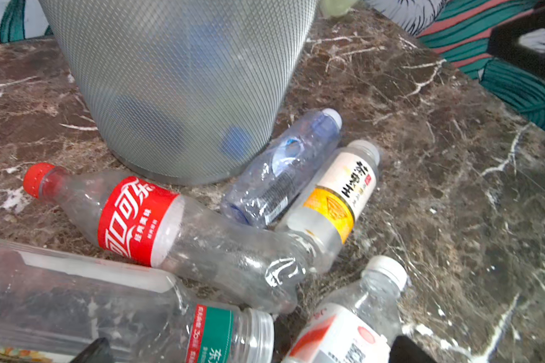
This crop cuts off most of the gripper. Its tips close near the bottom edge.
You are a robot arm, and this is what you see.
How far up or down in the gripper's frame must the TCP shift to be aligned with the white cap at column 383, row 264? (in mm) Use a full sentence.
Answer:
The gripper's vertical error to the white cap at column 383, row 264, expressed in its own frame, is 74 mm down.
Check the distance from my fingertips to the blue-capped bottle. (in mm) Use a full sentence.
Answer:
The blue-capped bottle is located 195 mm from the end effector's fingertips.
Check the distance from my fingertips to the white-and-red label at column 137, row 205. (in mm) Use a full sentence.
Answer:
The white-and-red label at column 137, row 205 is located 154 mm from the end effector's fingertips.
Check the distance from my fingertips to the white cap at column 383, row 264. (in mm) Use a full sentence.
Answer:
The white cap at column 383, row 264 is located 189 mm from the end effector's fingertips.
